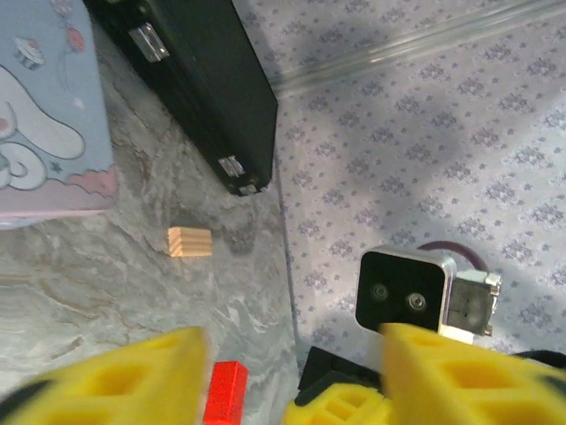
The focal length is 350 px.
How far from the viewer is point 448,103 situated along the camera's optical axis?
70.1 cm

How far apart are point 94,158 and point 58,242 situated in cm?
9.6

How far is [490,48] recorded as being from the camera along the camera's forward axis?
2.284 ft

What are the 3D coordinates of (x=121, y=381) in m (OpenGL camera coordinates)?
(-0.034, -0.036, -0.073)

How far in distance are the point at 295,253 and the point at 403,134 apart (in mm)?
336

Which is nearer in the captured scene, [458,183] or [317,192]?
[458,183]

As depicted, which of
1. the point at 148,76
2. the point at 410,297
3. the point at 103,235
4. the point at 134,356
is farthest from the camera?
the point at 148,76

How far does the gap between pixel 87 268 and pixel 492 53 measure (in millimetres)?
804

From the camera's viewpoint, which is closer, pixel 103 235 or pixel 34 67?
pixel 34 67

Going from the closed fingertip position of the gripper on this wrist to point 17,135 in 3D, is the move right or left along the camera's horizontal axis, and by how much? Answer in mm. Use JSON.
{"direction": "left", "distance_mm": 119}

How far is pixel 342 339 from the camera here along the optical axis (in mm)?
667

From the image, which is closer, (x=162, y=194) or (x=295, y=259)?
(x=162, y=194)

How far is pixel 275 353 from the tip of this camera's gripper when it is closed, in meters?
0.506

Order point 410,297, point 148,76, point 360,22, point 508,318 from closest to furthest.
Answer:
point 410,297
point 148,76
point 508,318
point 360,22

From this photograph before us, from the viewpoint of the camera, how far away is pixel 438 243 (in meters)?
0.650

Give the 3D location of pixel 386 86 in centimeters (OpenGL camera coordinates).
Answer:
(23.0, 27.5, -75.2)

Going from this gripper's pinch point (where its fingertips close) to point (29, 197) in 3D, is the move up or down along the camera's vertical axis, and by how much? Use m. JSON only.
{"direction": "up", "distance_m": 0.041}

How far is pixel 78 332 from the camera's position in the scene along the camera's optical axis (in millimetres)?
249

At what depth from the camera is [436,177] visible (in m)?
0.678

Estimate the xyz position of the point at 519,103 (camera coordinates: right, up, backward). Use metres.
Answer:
(0.456, 0.209, -0.656)

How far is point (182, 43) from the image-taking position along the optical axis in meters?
0.329

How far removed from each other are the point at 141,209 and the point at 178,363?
0.938 ft

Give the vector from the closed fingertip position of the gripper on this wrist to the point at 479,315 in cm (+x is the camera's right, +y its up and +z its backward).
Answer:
(8.2, -0.9, -5.2)

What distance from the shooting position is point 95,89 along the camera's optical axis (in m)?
0.197

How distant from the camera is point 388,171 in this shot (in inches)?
28.01

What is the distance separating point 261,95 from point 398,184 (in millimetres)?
342

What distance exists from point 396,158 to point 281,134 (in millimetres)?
267
